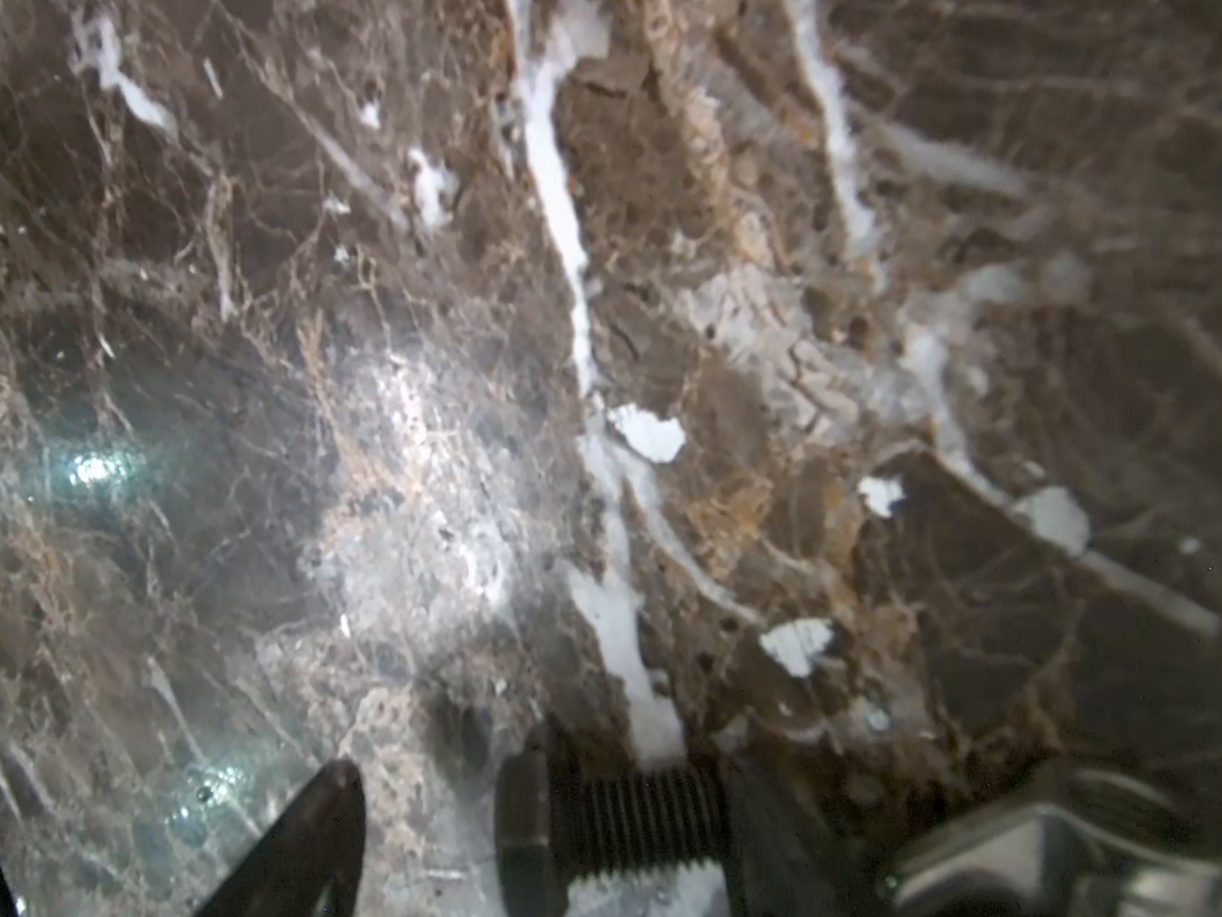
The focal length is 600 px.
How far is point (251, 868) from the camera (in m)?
0.070
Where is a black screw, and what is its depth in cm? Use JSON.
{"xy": [639, 820], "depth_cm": 9.6}
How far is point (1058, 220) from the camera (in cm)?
8.2
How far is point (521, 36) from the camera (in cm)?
9.7
